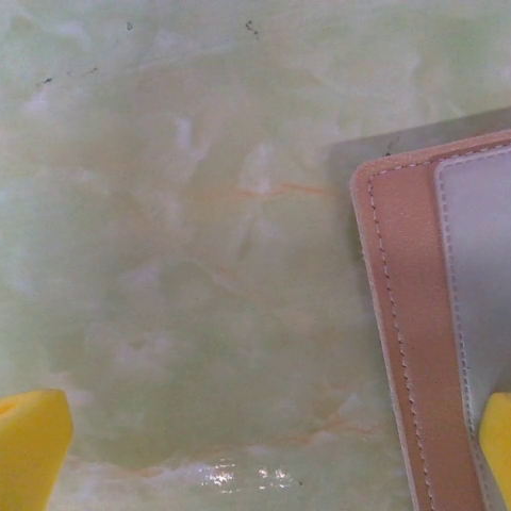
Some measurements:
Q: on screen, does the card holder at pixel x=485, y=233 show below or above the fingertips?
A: Above
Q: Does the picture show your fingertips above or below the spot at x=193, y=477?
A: Above
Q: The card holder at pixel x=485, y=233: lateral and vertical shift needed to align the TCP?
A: Right by 1.8 inches, up by 1.3 inches
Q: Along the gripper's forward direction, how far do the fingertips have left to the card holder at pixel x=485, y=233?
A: 0.5 inches
